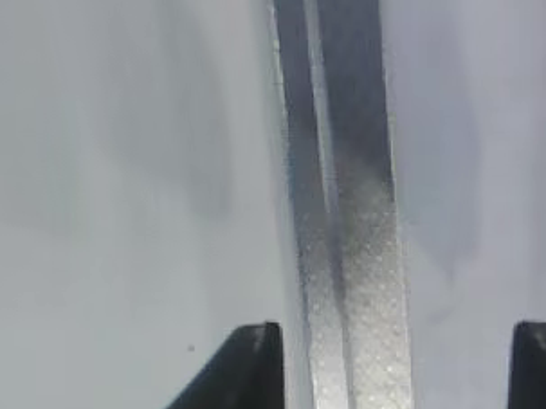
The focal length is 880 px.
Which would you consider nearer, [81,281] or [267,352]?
[267,352]

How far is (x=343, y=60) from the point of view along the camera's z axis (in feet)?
0.492

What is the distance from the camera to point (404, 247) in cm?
15.9

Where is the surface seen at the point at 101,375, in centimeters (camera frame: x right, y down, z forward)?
(-3.1, 3.1, 17.0)

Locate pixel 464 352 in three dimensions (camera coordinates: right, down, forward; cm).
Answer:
(3.6, 2.8, 16.5)

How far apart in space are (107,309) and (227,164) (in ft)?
0.112

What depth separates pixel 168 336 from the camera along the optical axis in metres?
0.168

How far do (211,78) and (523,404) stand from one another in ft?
0.258

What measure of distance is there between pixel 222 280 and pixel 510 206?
2.14 inches

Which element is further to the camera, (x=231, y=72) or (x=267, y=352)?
(x=231, y=72)

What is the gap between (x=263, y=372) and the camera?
104 millimetres

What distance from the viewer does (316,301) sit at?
163mm

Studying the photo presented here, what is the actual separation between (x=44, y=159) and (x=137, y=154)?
0.016 m

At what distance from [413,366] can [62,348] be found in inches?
2.51

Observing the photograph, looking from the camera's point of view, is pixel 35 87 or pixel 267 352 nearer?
pixel 267 352

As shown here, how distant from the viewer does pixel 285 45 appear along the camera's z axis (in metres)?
0.150

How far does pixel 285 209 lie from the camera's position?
0.161m

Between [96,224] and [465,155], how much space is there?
0.066 metres

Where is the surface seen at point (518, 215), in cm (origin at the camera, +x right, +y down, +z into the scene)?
(4.4, 0.2, 15.8)

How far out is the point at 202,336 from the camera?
0.168 meters

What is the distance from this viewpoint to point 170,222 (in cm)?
16.2
